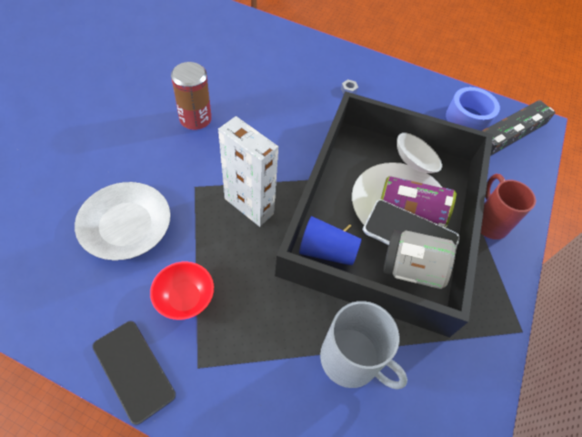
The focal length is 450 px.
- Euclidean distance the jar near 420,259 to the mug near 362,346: 16.5 centimetres.
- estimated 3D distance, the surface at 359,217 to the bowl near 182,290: 33.1 centimetres.
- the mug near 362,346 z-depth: 69.7 centimetres.
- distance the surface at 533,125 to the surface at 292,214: 55.8 centimetres.
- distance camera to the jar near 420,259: 66.0 centimetres.
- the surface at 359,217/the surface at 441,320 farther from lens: The surface at 359,217.
